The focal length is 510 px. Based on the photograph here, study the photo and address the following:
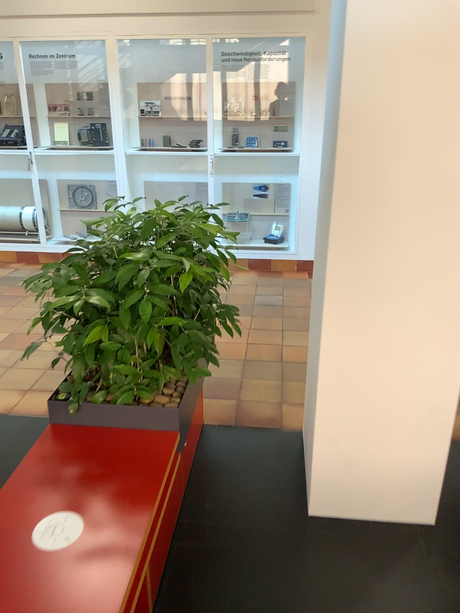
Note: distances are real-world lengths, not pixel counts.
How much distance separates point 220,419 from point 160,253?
124 cm

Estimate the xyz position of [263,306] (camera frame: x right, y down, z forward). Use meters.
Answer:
(0.29, 0.06, 4.21)

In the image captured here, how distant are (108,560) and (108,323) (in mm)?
779

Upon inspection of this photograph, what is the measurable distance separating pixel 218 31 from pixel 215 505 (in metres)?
3.92

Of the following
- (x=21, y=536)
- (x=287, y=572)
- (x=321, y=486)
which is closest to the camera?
(x=21, y=536)

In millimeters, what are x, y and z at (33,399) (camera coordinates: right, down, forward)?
(-1102, 565, 2867)

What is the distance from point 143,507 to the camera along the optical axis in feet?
5.00

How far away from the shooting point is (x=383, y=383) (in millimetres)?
1818

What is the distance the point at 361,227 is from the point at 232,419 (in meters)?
1.46

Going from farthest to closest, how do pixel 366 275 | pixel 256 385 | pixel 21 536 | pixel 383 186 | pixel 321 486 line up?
pixel 256 385 > pixel 321 486 > pixel 366 275 > pixel 383 186 > pixel 21 536

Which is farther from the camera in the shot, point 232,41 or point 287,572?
point 232,41

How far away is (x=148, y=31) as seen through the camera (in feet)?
14.7

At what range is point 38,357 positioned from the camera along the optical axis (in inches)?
131

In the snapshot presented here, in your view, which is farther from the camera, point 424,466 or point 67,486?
point 424,466

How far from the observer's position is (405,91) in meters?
1.47

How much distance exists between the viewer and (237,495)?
219 cm

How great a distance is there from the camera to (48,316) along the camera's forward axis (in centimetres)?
188

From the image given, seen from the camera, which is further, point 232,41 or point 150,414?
point 232,41

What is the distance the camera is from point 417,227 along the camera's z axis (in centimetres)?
160

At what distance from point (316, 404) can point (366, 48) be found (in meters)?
1.18

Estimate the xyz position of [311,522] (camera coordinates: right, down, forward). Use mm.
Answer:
(331, 893, 2043)

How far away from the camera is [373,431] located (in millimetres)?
1888

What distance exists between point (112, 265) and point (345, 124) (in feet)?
3.07
